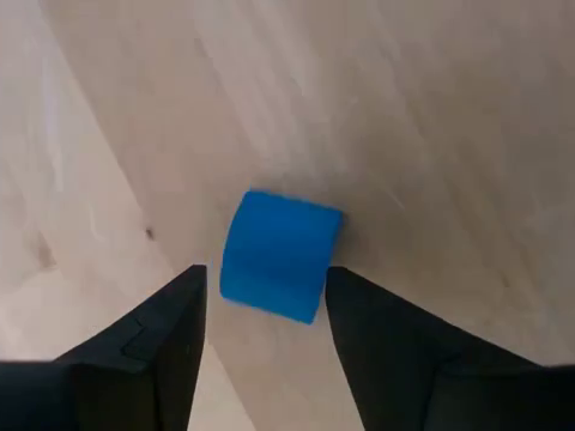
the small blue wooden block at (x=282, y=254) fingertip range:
1.0 cm
